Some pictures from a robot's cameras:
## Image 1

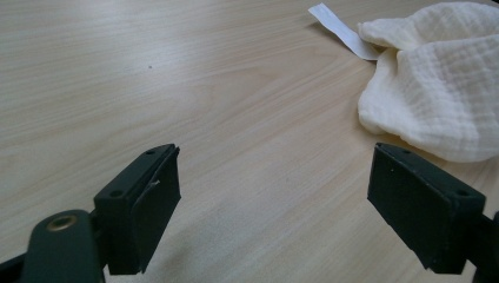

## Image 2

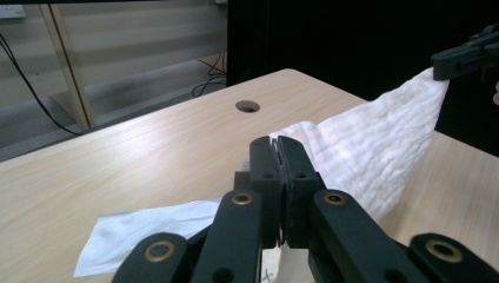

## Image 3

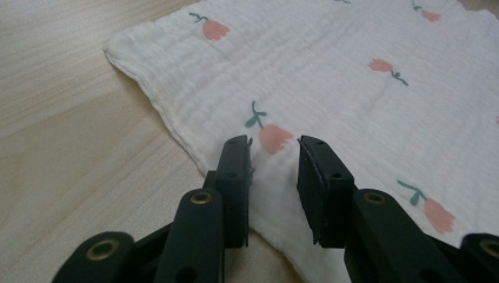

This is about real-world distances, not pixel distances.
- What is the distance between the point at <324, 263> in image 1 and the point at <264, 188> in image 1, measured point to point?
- Just about 51 mm.
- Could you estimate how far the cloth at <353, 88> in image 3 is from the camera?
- It's 161 mm away.
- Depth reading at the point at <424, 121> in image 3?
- It's roughly 160 mm from the lens.
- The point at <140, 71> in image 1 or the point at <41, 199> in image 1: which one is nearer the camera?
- I'd say the point at <41, 199> in image 1.
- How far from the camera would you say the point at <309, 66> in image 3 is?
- Somewhere near 163 mm.
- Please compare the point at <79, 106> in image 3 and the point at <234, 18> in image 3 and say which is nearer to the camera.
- The point at <79, 106> in image 3, by the look of it.
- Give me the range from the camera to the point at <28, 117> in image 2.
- Maybe 1374 mm.
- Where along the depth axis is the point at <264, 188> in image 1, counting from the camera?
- Estimated at 154 mm.
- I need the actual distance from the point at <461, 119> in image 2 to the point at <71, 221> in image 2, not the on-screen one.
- Around 1029 mm.
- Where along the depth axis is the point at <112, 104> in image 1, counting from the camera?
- Roughly 174 mm.
